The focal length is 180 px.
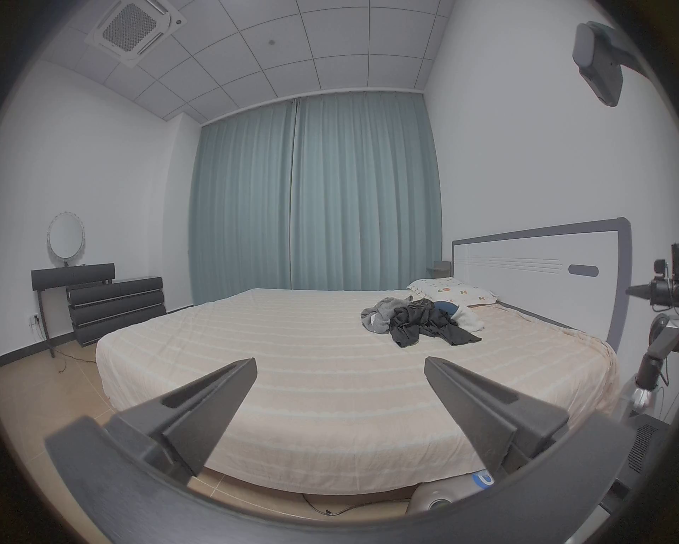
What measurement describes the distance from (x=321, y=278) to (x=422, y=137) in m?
2.040

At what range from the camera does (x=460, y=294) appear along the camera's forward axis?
1001mm

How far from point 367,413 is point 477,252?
4.491ft

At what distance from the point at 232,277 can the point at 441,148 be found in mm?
2885

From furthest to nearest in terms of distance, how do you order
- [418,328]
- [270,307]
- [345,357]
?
[270,307] → [418,328] → [345,357]

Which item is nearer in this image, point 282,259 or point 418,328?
point 418,328

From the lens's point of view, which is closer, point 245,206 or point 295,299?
point 295,299

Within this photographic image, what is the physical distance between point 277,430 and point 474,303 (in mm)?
1166

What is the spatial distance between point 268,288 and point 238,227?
2.772 feet

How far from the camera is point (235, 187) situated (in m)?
2.030

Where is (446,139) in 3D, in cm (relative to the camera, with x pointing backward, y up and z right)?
(-145.7, 135.9, 110.3)

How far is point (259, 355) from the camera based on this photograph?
1.751ft

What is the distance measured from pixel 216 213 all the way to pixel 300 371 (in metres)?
2.459

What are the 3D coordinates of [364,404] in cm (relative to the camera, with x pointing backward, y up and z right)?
(-33.8, -28.5, 5.4)

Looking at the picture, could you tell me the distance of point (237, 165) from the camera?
200.7 centimetres

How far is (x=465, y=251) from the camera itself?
1348mm

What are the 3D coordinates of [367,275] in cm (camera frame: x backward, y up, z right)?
(-194.4, -3.6, 30.5)

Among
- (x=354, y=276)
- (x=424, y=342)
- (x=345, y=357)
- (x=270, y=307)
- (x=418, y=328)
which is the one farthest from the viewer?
(x=354, y=276)

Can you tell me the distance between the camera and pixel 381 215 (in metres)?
1.888

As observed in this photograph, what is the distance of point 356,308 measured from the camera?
3.574 feet

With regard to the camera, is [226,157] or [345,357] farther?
[226,157]

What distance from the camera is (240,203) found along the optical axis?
80.00 inches

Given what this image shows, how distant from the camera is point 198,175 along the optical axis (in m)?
2.091
